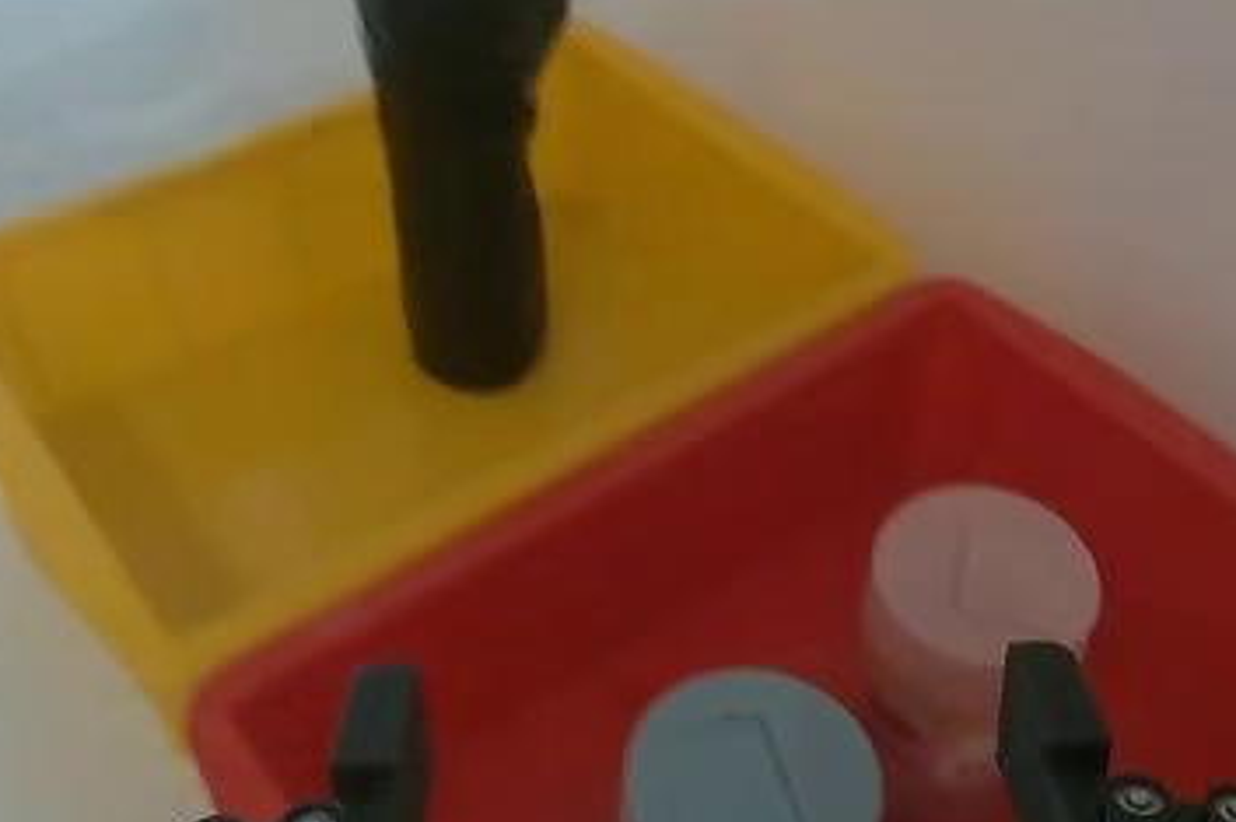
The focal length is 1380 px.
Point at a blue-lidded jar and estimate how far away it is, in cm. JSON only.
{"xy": [751, 816], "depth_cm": 25.7}
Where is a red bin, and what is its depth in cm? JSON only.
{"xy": [1209, 543], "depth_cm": 35.5}
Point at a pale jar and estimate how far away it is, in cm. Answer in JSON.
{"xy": [982, 613], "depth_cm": 29.7}
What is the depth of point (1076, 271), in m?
0.460
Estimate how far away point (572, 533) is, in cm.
33.8
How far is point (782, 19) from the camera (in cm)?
52.4
